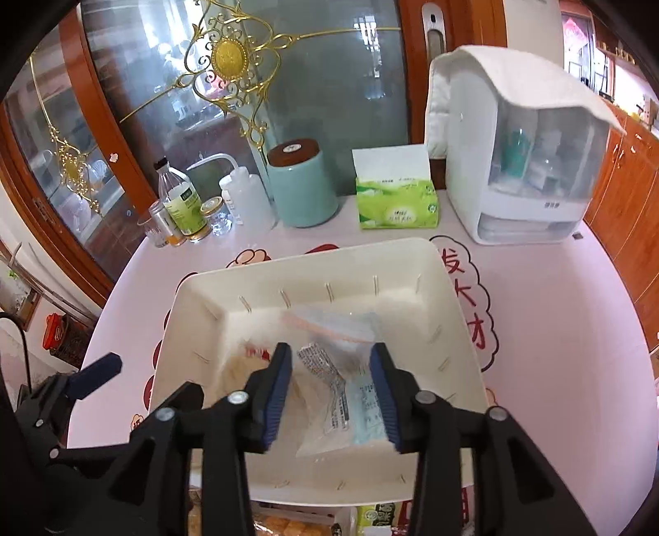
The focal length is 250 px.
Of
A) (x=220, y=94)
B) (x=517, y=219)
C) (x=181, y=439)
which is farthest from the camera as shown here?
(x=220, y=94)

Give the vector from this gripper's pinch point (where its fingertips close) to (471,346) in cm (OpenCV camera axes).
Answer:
(11.2, 1.4, 4.6)

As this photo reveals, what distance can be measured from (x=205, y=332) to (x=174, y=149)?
0.401 meters

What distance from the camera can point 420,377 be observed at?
24.8 centimetres

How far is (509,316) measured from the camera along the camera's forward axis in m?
0.267

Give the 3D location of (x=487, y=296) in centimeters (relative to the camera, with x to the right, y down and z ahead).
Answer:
(21.2, 1.7, 29.2)

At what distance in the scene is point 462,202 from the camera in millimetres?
336

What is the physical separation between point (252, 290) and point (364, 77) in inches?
15.39

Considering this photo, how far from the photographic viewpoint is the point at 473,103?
0.208 metres

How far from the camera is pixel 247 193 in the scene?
1.277ft

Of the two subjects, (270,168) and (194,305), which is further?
(270,168)

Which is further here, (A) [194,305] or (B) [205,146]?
(B) [205,146]

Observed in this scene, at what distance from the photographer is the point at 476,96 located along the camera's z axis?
7.68 inches

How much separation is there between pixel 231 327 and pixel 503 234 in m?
0.430

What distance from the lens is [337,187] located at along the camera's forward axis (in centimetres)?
49.7

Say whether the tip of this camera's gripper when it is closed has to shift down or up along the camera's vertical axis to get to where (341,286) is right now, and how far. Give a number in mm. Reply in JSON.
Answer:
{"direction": "up", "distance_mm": 33}

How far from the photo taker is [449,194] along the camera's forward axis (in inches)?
15.31

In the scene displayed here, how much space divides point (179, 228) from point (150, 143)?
21.8 cm

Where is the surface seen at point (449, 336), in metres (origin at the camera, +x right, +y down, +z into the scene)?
(0.115, 0.051, 0.220)

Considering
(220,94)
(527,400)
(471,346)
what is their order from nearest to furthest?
(471,346) < (527,400) < (220,94)

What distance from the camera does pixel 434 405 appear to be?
68 mm

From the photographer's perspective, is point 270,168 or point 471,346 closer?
point 471,346

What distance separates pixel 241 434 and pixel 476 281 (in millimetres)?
341

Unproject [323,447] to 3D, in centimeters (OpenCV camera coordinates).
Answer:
(-0.7, 15.1, 19.7)

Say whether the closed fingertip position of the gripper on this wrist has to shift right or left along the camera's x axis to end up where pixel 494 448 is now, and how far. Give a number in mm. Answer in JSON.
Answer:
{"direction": "right", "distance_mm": 43}

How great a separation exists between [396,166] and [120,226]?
4.900ft

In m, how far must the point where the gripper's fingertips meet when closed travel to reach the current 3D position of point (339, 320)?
0.134
